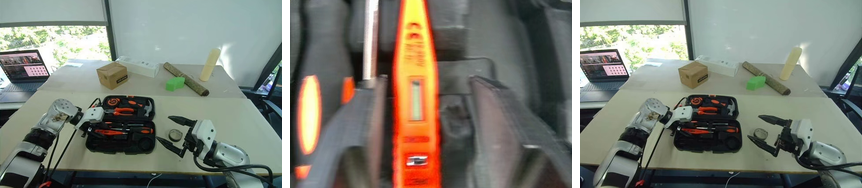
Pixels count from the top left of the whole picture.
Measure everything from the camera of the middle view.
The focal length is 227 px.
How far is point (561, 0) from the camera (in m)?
0.101
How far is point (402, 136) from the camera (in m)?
0.092
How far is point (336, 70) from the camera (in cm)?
9.6
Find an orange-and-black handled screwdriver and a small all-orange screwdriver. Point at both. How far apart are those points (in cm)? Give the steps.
Orange-and-black handled screwdriver: at (312, 100), depth ≈ 9.2 cm
Small all-orange screwdriver: at (413, 87), depth ≈ 9.5 cm
Difference in the image plane ≈ 4.2 cm
Depth difference = 9.5 - 9.2 = 0.3 cm
Straight-line distance = √(difference in the image plane² + depth difference²) = √(4.2² + 0.3²) = 4.2 cm
